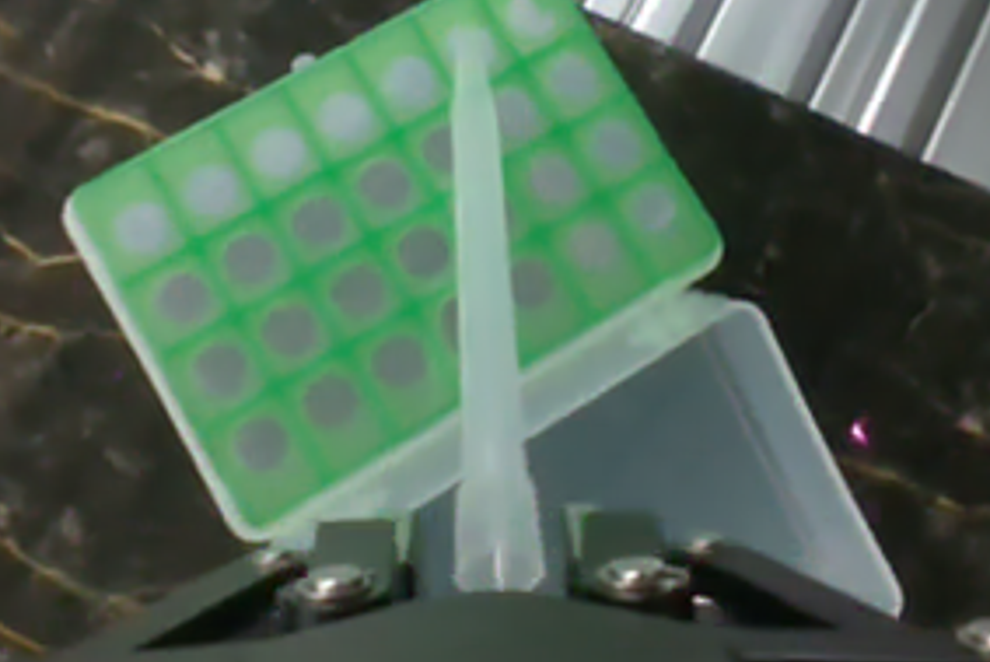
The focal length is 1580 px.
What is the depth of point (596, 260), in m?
0.350
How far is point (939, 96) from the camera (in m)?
0.515
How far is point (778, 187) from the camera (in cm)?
49.9
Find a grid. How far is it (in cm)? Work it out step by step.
Pixel: (260, 236)
Edges: (153, 370), (630, 97)
Apparent size = √((630 − 153)² + (370 − 97)²) = 550 px
Physical size ≈ 12.1 cm
Depth = focal length × physical size ÷ apparent size = 1580 × 12.1 ÷ 550 = 34.8 cm
